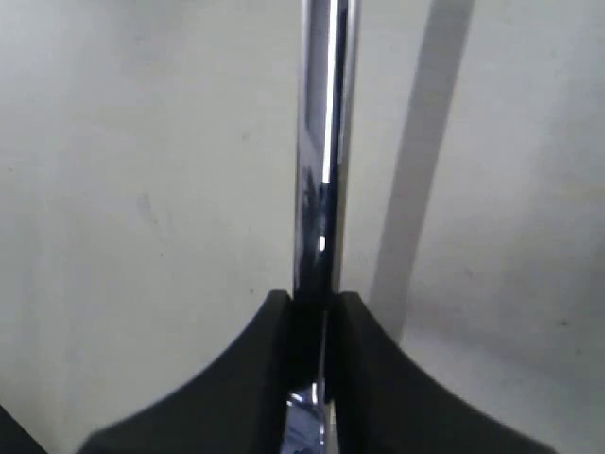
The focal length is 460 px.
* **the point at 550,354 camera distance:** 4 in
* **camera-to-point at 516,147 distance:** 4 in
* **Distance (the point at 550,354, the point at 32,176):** 10 in
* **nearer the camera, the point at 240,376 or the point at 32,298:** the point at 240,376
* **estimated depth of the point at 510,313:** 4 in
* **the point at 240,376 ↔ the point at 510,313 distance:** 3 in
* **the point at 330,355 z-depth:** 4 in
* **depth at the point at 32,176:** 10 in
